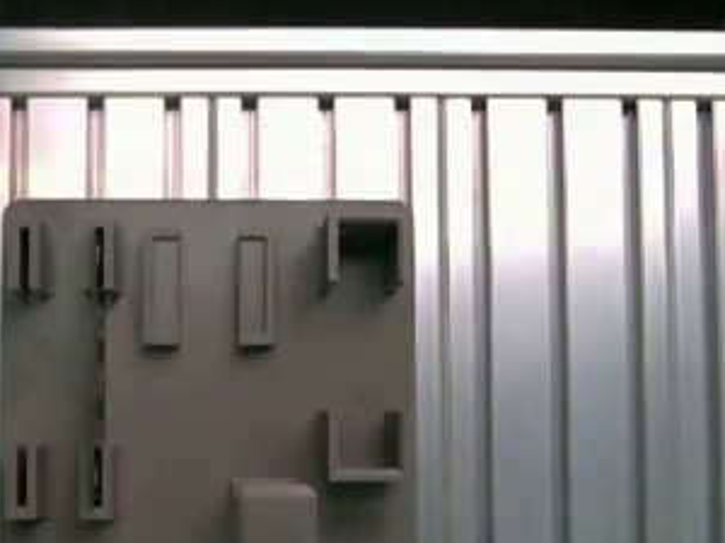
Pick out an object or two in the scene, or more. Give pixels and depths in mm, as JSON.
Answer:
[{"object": "holder plate", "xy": [201, 409], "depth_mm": 465}]

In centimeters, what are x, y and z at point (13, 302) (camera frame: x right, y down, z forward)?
(-17.4, 1.5, 46.2)

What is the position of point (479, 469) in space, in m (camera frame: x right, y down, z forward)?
(0.060, 0.102, 0.493)

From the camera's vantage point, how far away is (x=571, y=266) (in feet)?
1.685

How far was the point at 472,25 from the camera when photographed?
1.371 metres

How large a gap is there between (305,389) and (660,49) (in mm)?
258

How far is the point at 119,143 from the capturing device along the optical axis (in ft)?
1.606

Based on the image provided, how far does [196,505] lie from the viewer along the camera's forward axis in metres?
0.459

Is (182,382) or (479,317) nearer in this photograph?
(182,382)

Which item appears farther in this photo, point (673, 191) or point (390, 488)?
point (673, 191)

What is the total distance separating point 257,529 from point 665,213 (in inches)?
11.80

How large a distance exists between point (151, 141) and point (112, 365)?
11.8 cm

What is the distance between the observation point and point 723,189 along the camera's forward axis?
53.1cm

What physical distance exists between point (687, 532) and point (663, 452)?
43 mm

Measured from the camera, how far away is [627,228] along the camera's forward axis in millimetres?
521

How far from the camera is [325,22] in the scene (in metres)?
1.343

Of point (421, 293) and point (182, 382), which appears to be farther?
point (421, 293)

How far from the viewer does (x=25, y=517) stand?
43.0cm
